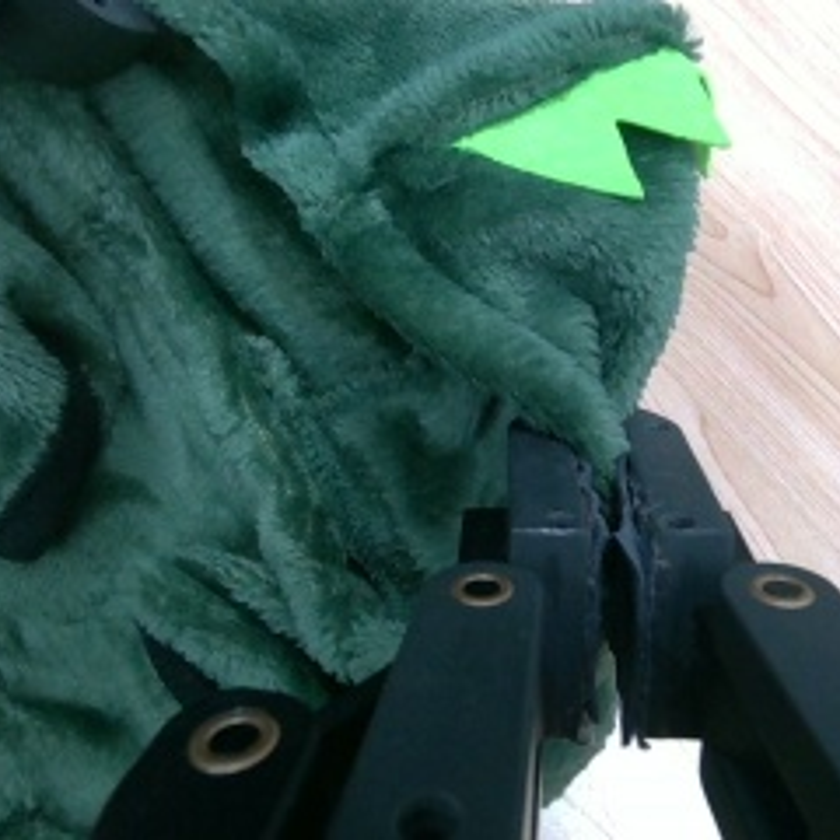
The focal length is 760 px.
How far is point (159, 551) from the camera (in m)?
0.11
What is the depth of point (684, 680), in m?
0.08
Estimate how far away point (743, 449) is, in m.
0.23
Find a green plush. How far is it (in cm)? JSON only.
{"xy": [250, 302], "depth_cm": 11.0}
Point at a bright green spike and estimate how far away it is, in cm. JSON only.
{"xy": [558, 141], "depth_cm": 8.9}
